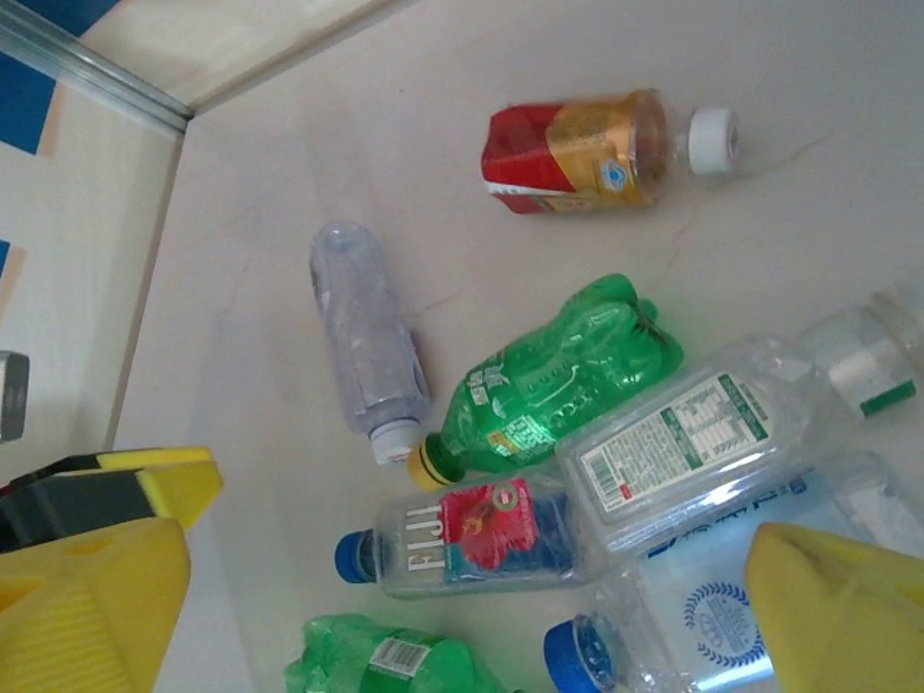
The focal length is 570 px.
Prompt: Trimming the image from the top edge downward, which of the white cap at pixel (711, 145) or the green bottle at pixel (601, 352) stays visible longer? Answer in JSON.
Response: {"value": "the green bottle"}

Prompt: Which way does the white cap at pixel (711, 145) travel if it's shoved outward, away from the photo's middle, left or right? Answer in JSON.
Response: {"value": "right"}

Prompt: Is the statement that the white-labelled bottle at pixel (383, 390) outsizes the white cap at pixel (711, 145) in real life untrue? Answer in JSON.
Response: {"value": "no"}

Prompt: If the arm was aimed at the white-labelled bottle at pixel (383, 390) but stopped at the white cap at pixel (711, 145), on which side of its target did it miss, right or left? Answer in JSON.
Response: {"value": "right"}

Prompt: To correct an aim that landed on the green bottle at pixel (601, 352) when the white-labelled bottle at pixel (383, 390) was the target, which way in the image should it move, left or right? Answer in JSON.
Response: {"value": "left"}

Prompt: If detections are sorted by top-left-origin y in descending order, which comes first, the white cap at pixel (711, 145) or the white-labelled bottle at pixel (383, 390)? Answer in JSON.
Response: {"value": "the white-labelled bottle"}

